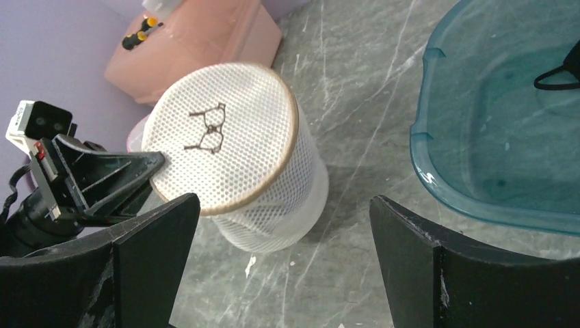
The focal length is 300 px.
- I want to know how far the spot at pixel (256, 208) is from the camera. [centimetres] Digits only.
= 28
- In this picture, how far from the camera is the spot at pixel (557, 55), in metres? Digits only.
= 0.31
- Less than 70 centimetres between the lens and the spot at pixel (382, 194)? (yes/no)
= yes
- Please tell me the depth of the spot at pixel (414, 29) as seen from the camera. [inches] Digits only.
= 17
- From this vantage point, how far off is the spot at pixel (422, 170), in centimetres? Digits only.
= 26
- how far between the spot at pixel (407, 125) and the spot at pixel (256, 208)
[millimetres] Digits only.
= 229
